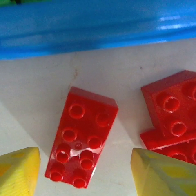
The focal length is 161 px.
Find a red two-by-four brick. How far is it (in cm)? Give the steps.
Position in the image: (81, 140)
Edges: (67, 183), (95, 94)
Apparent size = √((95 - 67)² + (183 - 94)²) = 93 px
Physical size ≈ 6.3 cm
Distance from the camera = focal length · physical size / apparent size = 161 · 6.3 / 93 = 10.9 cm
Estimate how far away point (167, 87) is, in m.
0.09
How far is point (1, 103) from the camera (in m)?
0.12
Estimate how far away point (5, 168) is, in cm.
7.2
